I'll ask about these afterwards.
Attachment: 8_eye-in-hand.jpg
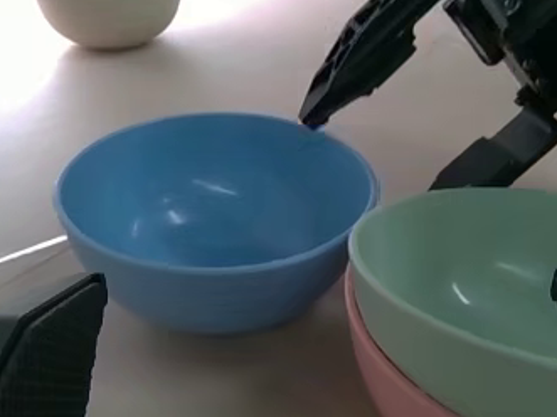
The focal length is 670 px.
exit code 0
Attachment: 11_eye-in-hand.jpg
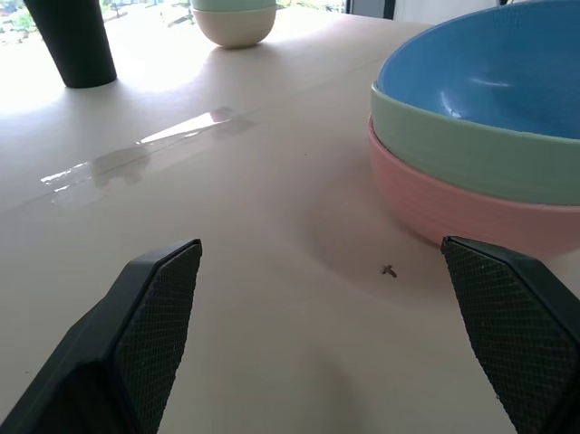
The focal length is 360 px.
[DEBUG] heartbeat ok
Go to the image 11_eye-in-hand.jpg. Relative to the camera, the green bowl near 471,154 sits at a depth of 135 millimeters.
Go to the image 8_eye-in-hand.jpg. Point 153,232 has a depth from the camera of 314 millimeters.
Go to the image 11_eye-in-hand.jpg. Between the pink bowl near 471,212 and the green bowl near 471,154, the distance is 27 millimeters.
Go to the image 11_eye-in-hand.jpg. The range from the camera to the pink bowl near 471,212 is 149 millimeters.
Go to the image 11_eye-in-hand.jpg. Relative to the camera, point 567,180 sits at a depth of 124 millimeters.
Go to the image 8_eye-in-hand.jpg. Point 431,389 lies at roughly 182 millimeters from the camera.
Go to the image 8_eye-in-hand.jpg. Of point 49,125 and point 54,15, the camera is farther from point 54,15.
